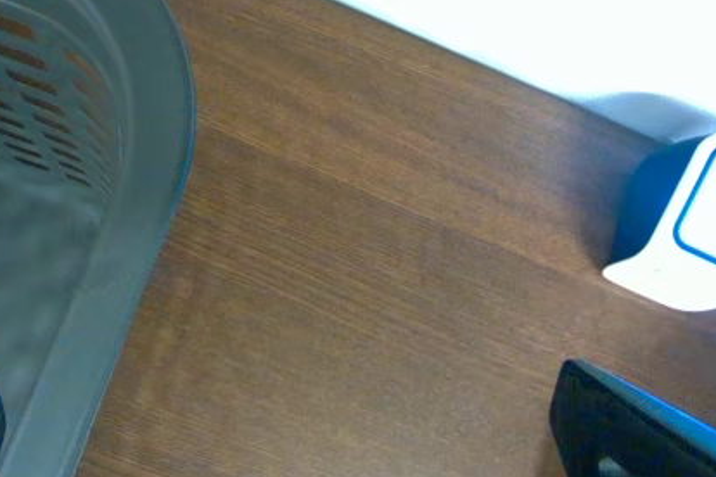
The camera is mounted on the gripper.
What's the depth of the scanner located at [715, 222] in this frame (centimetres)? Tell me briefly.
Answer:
41.0 cm from the camera.
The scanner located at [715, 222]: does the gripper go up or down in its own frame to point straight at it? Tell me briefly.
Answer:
Move down.
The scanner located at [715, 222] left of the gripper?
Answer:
no
